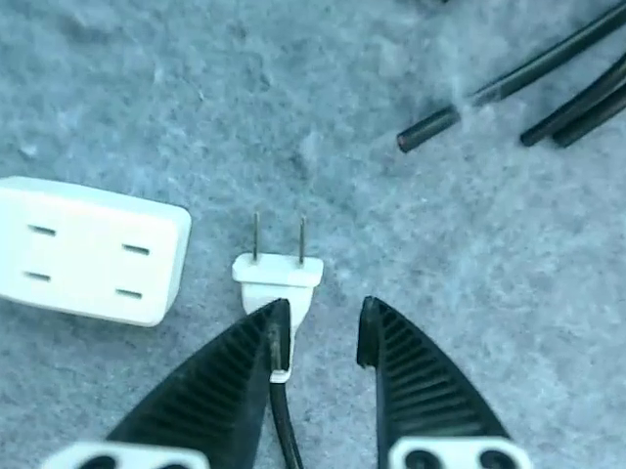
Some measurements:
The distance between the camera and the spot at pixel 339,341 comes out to 14 centimeters.
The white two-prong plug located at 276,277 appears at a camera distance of 13 centimeters.
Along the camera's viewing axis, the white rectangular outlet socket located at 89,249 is 11 centimeters out.
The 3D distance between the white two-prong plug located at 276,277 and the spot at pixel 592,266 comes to 9 centimeters.
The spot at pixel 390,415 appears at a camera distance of 9 centimeters.
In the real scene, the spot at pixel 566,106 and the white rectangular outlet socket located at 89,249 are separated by 13 centimeters, point to point.
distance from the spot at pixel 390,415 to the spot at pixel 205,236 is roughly 7 centimeters
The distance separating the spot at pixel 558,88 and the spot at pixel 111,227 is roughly 12 centimeters.
